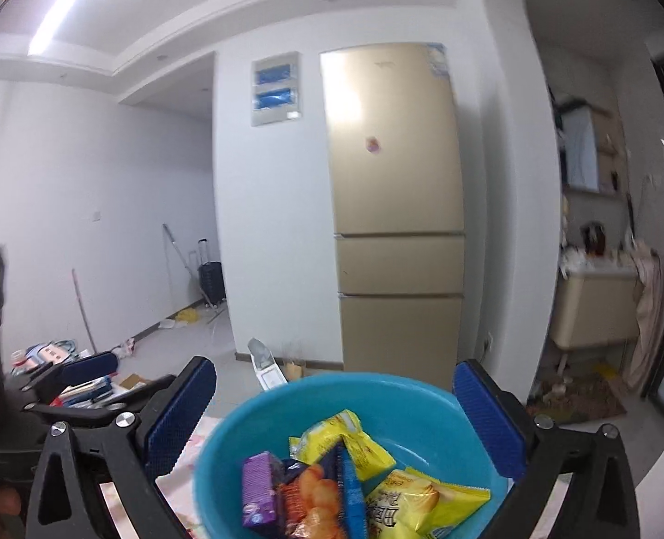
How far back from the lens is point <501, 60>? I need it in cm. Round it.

83 cm.

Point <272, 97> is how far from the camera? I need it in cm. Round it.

154 cm.

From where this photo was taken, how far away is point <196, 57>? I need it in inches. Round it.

62 in.

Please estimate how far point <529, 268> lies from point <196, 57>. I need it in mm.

2593 mm.

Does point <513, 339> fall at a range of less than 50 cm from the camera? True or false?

False.

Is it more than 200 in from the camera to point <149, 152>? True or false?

False.

